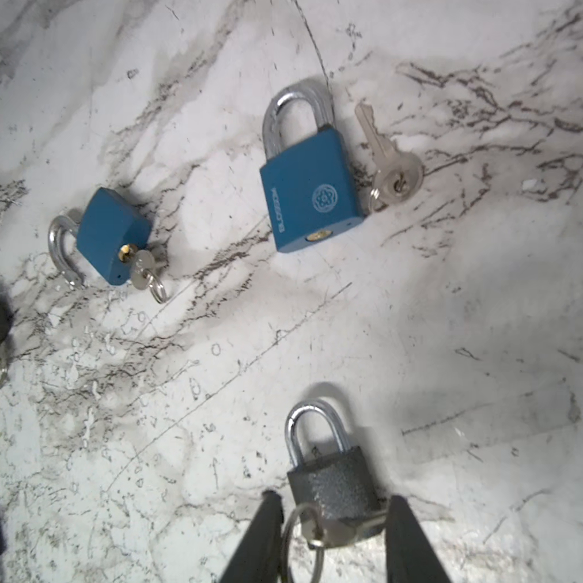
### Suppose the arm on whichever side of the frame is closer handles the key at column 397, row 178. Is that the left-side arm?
No.

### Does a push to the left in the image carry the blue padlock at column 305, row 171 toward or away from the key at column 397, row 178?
Away from.

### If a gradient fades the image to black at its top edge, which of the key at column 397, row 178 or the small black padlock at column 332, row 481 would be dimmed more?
The key.

